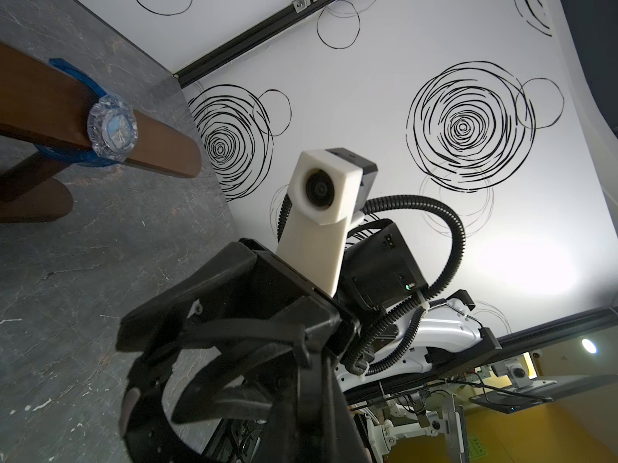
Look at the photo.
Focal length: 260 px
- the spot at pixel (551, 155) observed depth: 0.684 meters
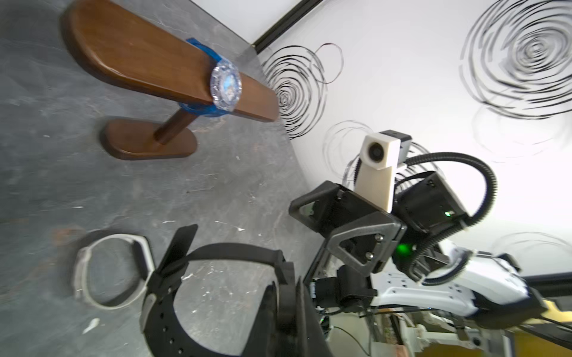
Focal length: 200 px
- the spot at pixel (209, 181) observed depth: 0.353 meters
